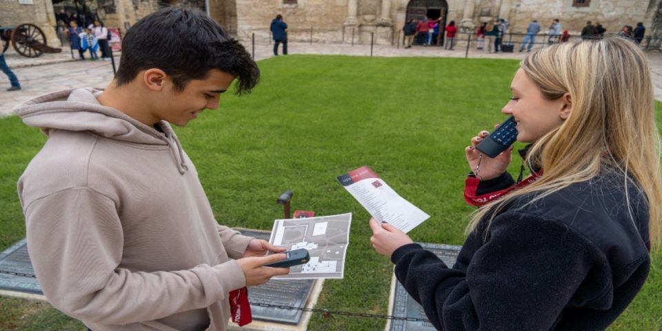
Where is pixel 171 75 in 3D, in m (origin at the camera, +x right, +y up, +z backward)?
(-0.46, 0.26, -1.22)

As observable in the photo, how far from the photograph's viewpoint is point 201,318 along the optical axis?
5.19 ft

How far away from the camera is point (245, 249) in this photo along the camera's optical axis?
1.82 metres

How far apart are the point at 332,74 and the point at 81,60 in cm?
898

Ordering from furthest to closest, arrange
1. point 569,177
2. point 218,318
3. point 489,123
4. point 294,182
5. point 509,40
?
point 509,40 > point 489,123 > point 294,182 > point 218,318 > point 569,177

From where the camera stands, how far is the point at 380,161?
16.7 ft

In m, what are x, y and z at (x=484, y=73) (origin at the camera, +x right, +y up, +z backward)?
(4.26, 2.55, -11.62)

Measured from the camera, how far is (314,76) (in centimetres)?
1056

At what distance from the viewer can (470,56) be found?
16.5 meters

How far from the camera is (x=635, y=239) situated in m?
1.00

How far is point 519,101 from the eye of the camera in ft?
4.10

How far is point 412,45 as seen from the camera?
2145 centimetres

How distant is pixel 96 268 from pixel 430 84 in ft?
31.4

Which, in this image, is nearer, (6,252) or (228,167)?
(6,252)

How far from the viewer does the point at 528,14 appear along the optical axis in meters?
20.4

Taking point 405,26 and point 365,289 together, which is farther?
point 405,26

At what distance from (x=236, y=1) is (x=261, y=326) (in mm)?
23902

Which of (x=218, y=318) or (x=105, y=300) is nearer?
(x=105, y=300)

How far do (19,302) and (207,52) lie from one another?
245cm

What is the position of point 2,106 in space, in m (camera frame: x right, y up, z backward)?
(-5.93, 1.06, -7.56)

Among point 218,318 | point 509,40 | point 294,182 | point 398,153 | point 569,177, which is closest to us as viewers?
point 569,177

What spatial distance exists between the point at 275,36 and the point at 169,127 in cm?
1498

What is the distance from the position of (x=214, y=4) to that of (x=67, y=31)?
10.6 m
